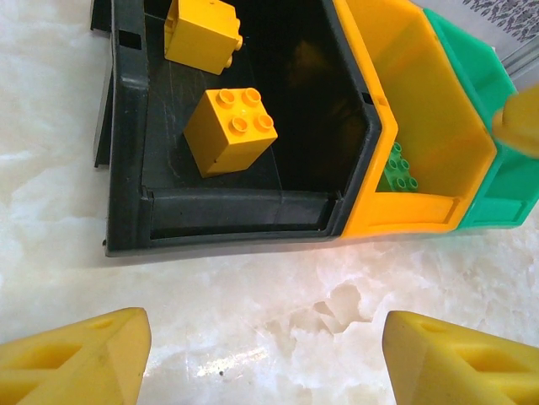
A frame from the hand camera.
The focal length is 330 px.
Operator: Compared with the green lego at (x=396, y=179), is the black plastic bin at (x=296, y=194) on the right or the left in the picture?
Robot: left
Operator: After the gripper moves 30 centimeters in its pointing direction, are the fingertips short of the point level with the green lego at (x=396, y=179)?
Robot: no
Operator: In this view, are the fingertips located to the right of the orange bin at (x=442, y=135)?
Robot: no
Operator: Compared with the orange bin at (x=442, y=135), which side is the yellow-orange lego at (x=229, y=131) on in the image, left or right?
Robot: left
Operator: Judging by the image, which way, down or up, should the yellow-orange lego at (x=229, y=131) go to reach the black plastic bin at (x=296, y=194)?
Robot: down
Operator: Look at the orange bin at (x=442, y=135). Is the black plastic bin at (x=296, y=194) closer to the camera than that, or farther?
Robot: closer
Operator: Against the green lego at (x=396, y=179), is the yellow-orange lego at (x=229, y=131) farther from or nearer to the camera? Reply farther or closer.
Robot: closer
